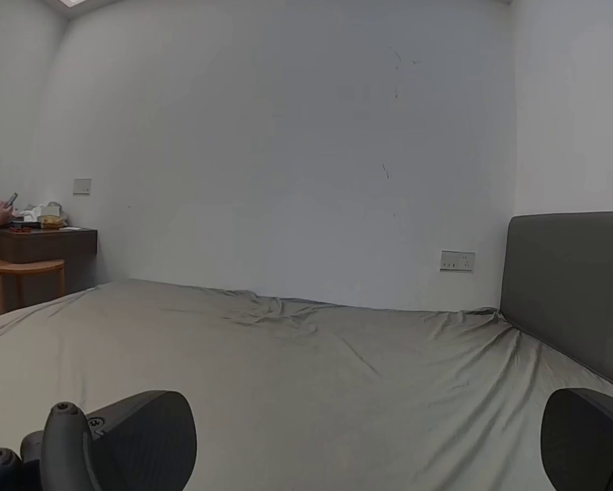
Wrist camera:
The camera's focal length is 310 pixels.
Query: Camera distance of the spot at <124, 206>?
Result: Around 1.58 m.
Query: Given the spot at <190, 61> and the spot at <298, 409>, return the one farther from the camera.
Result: The farther one is the spot at <190, 61>.
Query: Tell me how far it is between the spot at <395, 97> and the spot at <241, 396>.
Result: The distance is about 1.40 m.
